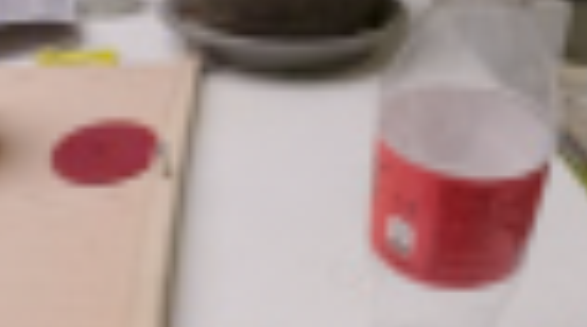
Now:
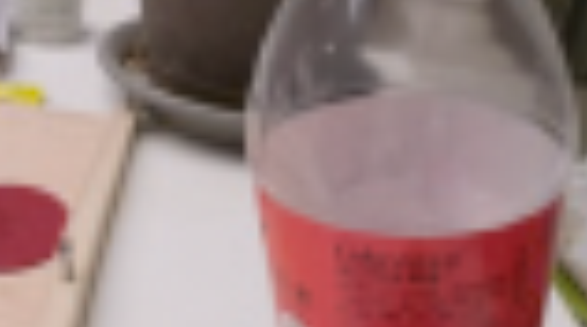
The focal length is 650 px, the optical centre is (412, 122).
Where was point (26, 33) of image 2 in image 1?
[90, 9]
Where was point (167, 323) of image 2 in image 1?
[245, 201]
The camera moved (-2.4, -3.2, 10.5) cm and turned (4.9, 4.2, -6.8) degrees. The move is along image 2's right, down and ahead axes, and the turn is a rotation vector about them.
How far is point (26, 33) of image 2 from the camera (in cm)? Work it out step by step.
Same point in image 1: (90, 9)
Lens distortion: too large to triangulate
Depth by eye ≈ 58.1 cm
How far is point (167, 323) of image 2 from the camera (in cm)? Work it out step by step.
Same point in image 1: (245, 201)
Lens distortion: too large to triangulate
Depth by eye ≈ 31.8 cm
